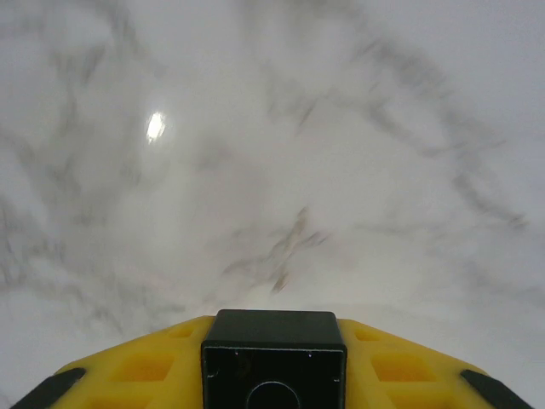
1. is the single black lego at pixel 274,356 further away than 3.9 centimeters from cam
Yes.
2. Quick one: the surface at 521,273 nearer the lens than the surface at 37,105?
Yes.
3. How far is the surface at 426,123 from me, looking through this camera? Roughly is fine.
12 centimeters.
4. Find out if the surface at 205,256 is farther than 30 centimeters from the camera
No.
